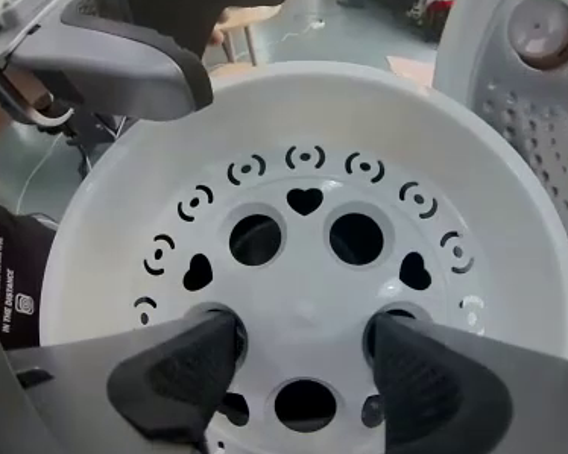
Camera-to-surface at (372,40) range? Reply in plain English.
218 cm or so.
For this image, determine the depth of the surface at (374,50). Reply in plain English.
Roughly 208 cm.
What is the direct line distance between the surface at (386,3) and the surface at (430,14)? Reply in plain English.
~118 cm
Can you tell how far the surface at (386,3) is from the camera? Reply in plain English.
Close to 265 cm.
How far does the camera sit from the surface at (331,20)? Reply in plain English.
239 cm.
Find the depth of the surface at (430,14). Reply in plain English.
199 cm, roughly.
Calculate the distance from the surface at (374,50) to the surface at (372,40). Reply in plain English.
Roughly 30 cm in a straight line.
